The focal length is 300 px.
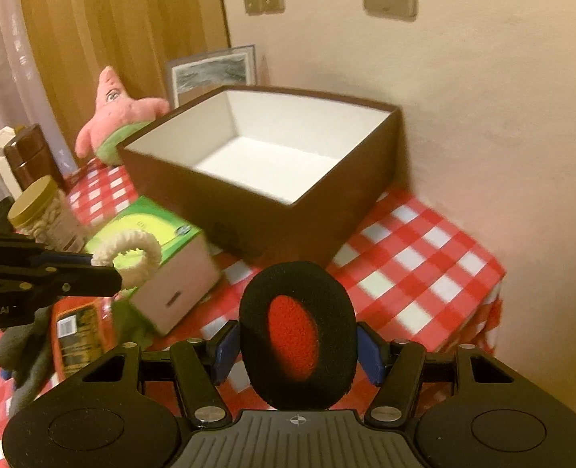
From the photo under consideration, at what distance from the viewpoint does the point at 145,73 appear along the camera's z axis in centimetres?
63.0

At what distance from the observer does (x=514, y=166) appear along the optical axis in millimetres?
243

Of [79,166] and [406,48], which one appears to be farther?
[79,166]

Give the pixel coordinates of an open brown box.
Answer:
[318,203]

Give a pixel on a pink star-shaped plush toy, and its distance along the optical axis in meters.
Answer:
(114, 114), 0.533 meters

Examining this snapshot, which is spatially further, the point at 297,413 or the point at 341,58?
the point at 341,58

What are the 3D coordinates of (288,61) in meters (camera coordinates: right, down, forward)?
(-0.002, -0.344, 0.529)

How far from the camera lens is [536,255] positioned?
0.817 feet

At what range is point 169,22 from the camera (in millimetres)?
581

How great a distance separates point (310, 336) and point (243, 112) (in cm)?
49.4

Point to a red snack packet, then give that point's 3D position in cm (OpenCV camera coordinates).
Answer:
(80,335), at (-21.0, 9.7, 23.6)

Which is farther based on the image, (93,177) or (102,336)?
(93,177)

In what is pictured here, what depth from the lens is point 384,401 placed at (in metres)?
0.064

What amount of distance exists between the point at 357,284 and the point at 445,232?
0.469ft

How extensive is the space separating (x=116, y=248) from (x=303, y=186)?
31.9 centimetres

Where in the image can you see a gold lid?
(33, 200)

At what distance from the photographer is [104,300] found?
244mm

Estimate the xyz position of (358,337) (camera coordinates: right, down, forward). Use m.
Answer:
(0.034, 0.050, 0.137)

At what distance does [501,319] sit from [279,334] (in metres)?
0.345

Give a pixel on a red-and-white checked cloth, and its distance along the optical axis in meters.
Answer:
(418, 255), 0.324 meters

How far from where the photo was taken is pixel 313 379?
0.134 metres

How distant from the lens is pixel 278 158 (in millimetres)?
508
